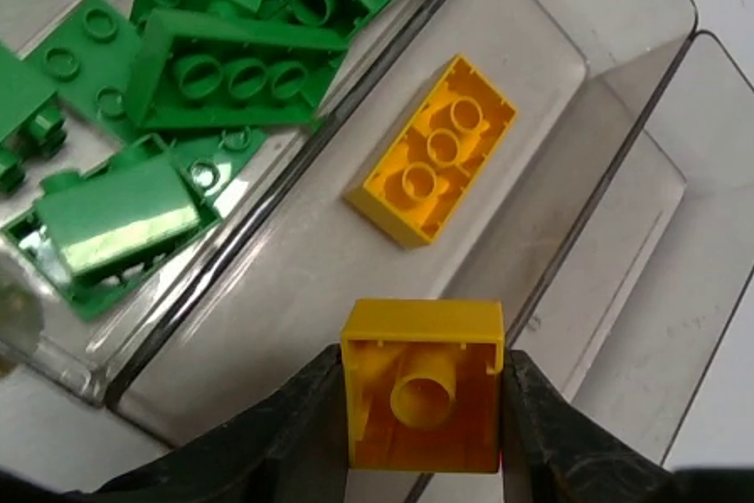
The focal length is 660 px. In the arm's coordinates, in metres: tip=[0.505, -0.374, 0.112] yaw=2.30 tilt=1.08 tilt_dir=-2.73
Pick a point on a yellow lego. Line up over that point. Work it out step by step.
Yellow lego: at (423, 414)
Going straight down, the gripper lands at: (426, 363)
Offset right in the picture ≈ -0.008 m
Offset up in the picture ≈ -0.010 m
Picture right, in the arm's axes = (cos(yaw), sin(yaw)) = (cos(2.30), sin(2.30)) = (-0.666, 0.746)
Picture up, in the arm's axes = (-sin(yaw), cos(yaw)) = (-0.746, -0.666)
Move = offset right × picture right + offset up × picture up = -0.008 × (-0.666, 0.746) + (-0.010) × (-0.746, -0.666) = (0.013, 0.001) m
New position = tip + move = (0.505, -0.374) + (0.013, 0.001) = (0.518, -0.373) m
Distance to move = √(0.013² + 0.001²) = 0.013 m
Lined up before moving (within 0.02 m)? 0.013 < 0.02, so yes
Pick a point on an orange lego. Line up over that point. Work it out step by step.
Orange lego: at (438, 148)
Going straight down, the gripper lands at: (426, 363)
Offset right in the picture ≈ 0.040 m
Offset up in the picture ≈ 0.076 m
Picture right, in the arm's axes = (cos(yaw), sin(yaw)) = (cos(2.30), sin(2.30)) = (-0.666, 0.746)
Picture up, in the arm's axes = (-sin(yaw), cos(yaw)) = (-0.746, -0.666)
Move = offset right × picture right + offset up × picture up = 0.040 × (-0.666, 0.746) + 0.076 × (-0.746, -0.666) = (-0.083, -0.021) m
New position = tip + move = (0.505, -0.374) + (-0.083, -0.021) = (0.422, -0.395) m
Distance to move = √((-0.083)² + (-0.021)²) = 0.086 m
Lined up before moving (within 0.02 m)? 0.086 ≥ 0.02, so no
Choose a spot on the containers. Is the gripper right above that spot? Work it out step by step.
Containers: at (648, 98)
Going straight down, the gripper lands at: (426, 363)
Offset right in the picture ≈ 0.102 m
Offset up in the picture ≈ 0.093 m
Picture right, in the arm's axes = (cos(yaw), sin(yaw)) = (cos(2.30), sin(2.30)) = (-0.666, 0.746)
Picture up, in the arm's axes = (-sin(yaw), cos(yaw)) = (-0.746, -0.666)
Move = offset right × picture right + offset up × picture up = 0.102 × (-0.666, 0.746) + 0.093 × (-0.746, -0.666) = (-0.137, 0.014) m
New position = tip + move = (0.505, -0.374) + (-0.137, 0.014) = (0.368, -0.360) m
Distance to move = √((-0.137)² + 0.014²) = 0.138 m
Lined up (within 0.02 m)? 0.138 ≥ 0.02, so no
